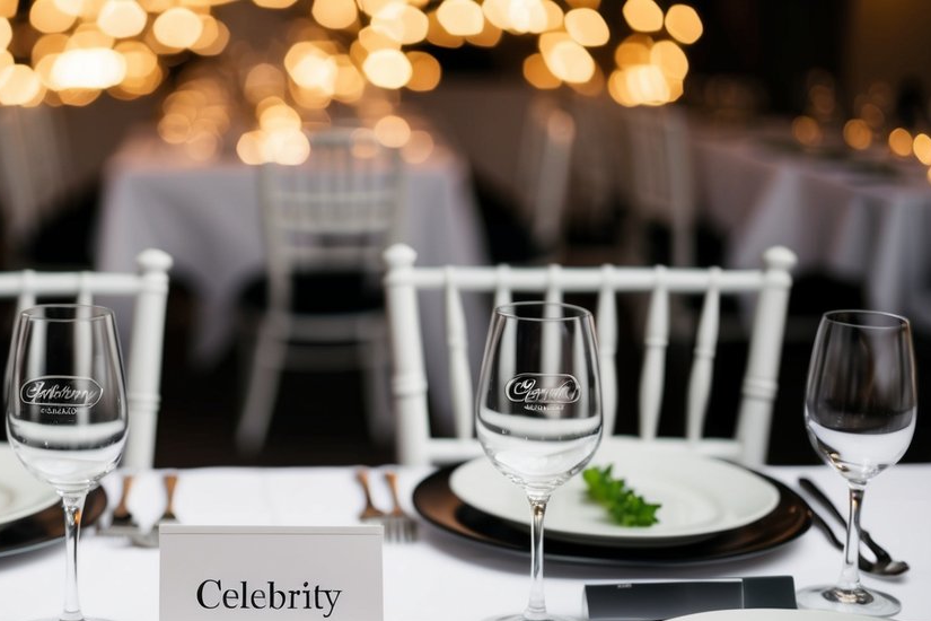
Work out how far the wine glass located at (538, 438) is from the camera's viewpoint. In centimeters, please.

144.0cm

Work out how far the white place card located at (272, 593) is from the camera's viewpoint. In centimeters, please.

145.8cm

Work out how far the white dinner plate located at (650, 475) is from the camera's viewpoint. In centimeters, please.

180.9cm

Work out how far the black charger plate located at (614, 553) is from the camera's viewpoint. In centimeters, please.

162.5cm

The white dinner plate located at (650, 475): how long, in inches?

10.3in

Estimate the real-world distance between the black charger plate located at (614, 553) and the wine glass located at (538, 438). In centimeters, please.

21.8cm

